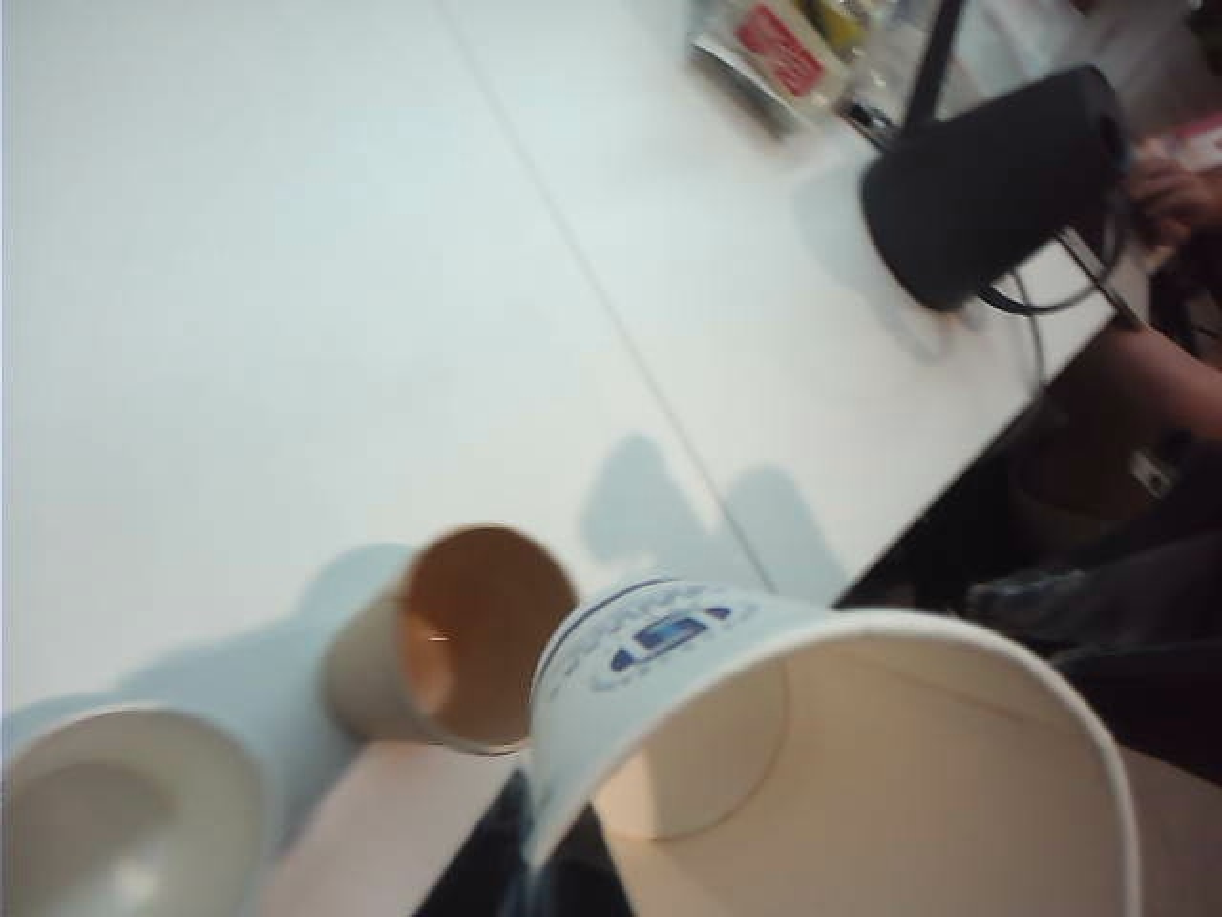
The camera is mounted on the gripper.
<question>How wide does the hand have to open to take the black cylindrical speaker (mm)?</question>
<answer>I'd say 116 mm.</answer>
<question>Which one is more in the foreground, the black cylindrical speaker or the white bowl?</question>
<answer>The white bowl is nearer.</answer>
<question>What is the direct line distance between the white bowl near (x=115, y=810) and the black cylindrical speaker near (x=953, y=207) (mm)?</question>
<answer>That's roughly 647 mm.</answer>
